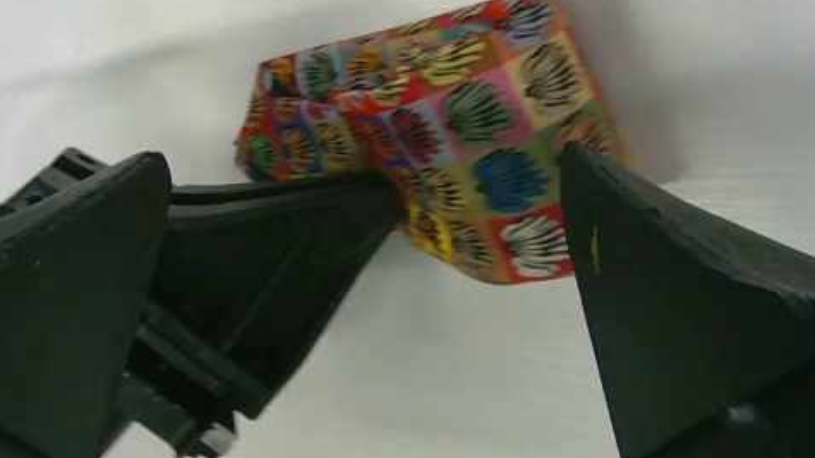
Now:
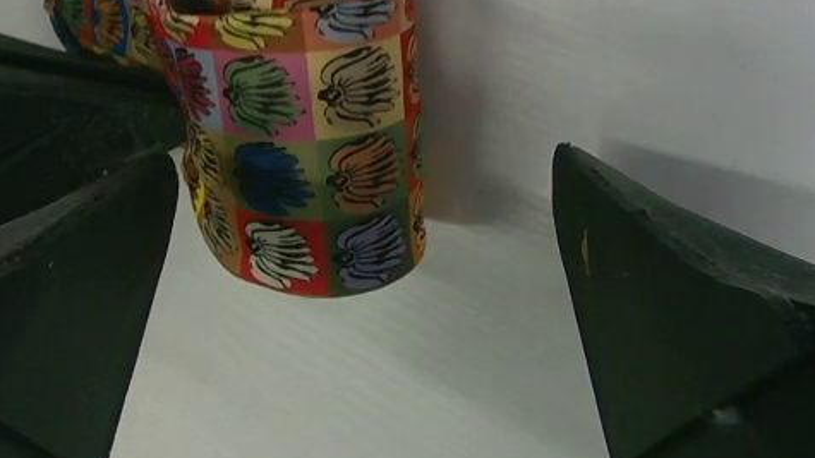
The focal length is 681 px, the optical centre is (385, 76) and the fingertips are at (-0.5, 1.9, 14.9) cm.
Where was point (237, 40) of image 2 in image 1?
[445, 78]
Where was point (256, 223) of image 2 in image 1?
[509, 226]
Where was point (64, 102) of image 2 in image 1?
[302, 211]
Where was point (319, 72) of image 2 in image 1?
[519, 76]
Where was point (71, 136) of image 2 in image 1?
[315, 239]
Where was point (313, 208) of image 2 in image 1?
[551, 191]
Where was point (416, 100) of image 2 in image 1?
[594, 81]
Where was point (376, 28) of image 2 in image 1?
[547, 26]
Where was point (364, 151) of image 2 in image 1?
[576, 128]
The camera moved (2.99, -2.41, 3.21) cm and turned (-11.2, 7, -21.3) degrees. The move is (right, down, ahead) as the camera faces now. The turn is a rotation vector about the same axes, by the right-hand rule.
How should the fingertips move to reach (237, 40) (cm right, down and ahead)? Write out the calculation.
Match in image 1: (445, 78)
Lens distortion: small
Without the rotation = (445, 78) rotated by (11.2, -7, 21.3) degrees = (383, -47)
Shift in x = 383 - 237 = 146 px
Pixels from centre = 383 - 385 = -2 px
Depth = (focal length * move right - pixels from centre * move ahead) / shift = (681 * 2.99 - (-2) * 3.21) / 146 = (2036.19 - (-6.42)) / 146 = 2042.61 / 146 = 14.0 cm
Right of the camera = (x - centre x) * depth / focal length = (237 - 385) * 14.0 / 681 = -3.0 cm
Down from the camera = (y - centre y) * depth / focal length = (40 - 76) * 14.0 / 681 = -0.7 cm
Offset = (right, down, depth) - fingertips = (-3.0, -0.7, 14.0) - (-0.5, 1.9, 14.9) = (-2.5, -2.6, -0.9) cm
Would the fingertips close on that exact spot? no
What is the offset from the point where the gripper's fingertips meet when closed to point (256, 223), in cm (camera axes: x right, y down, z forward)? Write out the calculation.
Match in image 1: (509, 226)
Lens distortion: small
Without the rotation = (509, 226) rotated by (11.2, -7, 21.3) degrees = (388, 111)
Shift in x = 388 - 256 = 132 px
Pixels from centre = 388 - 385 = 3 px
Depth = (focal length * move right - pixels from centre * move ahead) / shift = (681 * 2.99 - 3 * 3.21) / 132 = (2036.19 - 9.63) / 132 = 2026.56 / 132 = 15.4 cm
Right of the camera = (x - centre x) * depth / focal length = (256 - 385) * 15.4 / 681 = -2.9 cm
Down from the camera = (y - centre y) * depth / focal length = (223 - 76) * 15.4 / 681 = 3.3 cm
Offset = (right, down, depth) - fingertips = (-2.9, 3.3, 15.4) - (-0.5, 1.9, 14.9) = (-2.4, 1.4, 0.5) cm
Would the fingertips close on that exact spot? maybe
